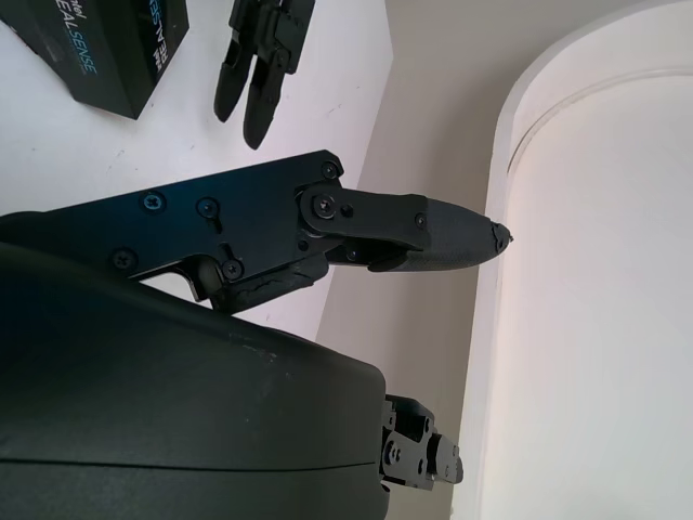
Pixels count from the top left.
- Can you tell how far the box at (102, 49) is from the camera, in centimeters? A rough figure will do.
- ~24 cm
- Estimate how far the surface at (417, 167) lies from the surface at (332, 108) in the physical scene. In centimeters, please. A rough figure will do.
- ~29 cm
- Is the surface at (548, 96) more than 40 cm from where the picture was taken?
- yes
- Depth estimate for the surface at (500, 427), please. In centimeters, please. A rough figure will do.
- ~71 cm
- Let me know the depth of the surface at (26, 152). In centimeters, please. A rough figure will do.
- ~25 cm
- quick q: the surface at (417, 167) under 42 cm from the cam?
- no
